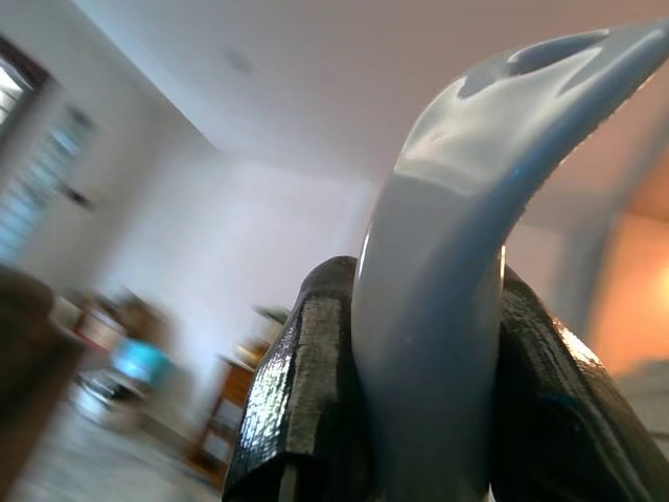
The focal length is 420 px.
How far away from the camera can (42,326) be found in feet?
2.826

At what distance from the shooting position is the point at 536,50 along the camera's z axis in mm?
67

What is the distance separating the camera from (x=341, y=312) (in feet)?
0.214

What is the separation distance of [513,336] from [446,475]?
0.023m

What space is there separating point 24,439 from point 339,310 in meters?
1.048

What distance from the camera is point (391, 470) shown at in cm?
6.3

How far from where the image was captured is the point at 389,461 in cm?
6.2

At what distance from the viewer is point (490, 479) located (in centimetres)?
6.3

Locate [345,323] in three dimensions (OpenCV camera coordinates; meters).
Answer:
(0.001, 0.012, 0.064)

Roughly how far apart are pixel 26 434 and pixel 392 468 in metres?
1.046

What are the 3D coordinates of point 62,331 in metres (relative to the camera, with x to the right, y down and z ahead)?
(-0.590, 0.187, 0.905)

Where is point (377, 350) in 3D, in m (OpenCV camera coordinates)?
(0.006, 0.015, 0.058)

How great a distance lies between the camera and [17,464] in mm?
834

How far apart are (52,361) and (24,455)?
18.9 centimetres

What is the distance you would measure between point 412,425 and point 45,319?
3.354ft

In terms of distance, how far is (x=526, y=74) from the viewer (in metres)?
0.064

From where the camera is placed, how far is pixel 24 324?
0.824 metres
